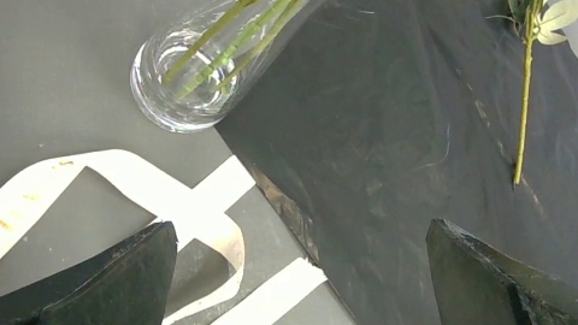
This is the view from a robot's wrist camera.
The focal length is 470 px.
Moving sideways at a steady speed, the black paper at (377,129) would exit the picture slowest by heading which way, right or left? Left
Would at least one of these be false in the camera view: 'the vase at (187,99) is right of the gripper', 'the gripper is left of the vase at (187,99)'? Yes
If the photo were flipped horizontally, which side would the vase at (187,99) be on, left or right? Right
